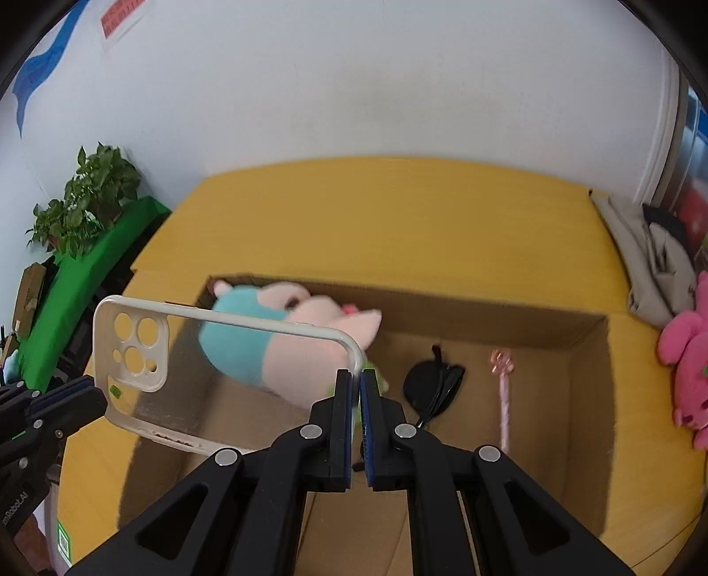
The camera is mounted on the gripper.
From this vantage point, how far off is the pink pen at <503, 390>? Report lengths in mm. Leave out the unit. 237
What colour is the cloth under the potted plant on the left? Green
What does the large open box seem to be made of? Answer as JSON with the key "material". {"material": "cardboard"}
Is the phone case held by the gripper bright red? No, the phone case held by the gripper is white or cream.
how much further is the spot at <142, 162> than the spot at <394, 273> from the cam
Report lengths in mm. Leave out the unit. 301
